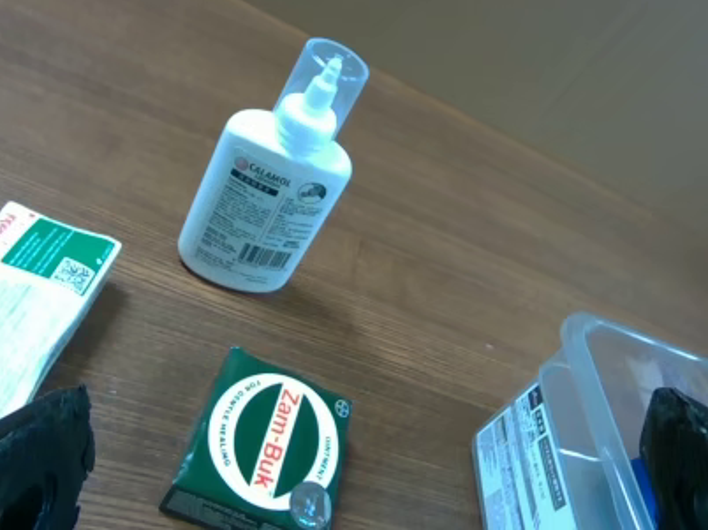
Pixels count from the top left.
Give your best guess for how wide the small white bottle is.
61 mm.
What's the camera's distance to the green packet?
232 mm.
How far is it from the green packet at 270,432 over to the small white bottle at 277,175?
110 mm.
